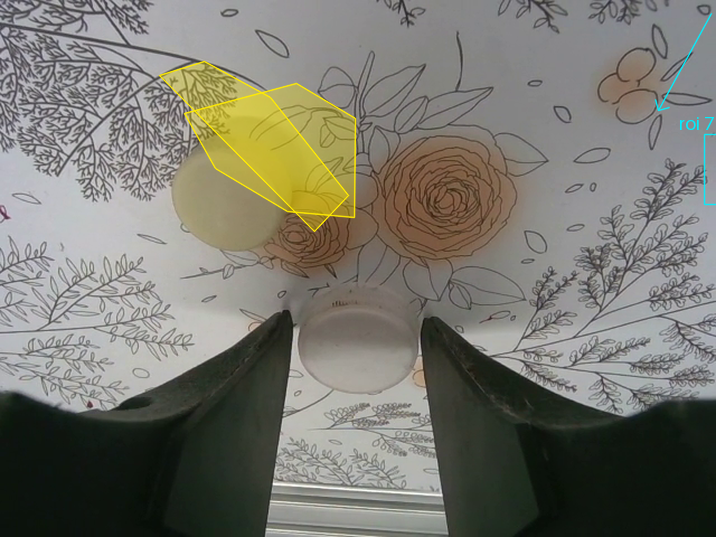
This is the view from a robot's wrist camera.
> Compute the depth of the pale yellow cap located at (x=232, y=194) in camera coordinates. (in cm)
Approximately 11.3 cm
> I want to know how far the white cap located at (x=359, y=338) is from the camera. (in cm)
Approximately 13.7 cm
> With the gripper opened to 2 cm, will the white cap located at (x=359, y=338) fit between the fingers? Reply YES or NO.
NO
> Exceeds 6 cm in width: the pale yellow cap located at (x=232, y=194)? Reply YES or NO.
NO
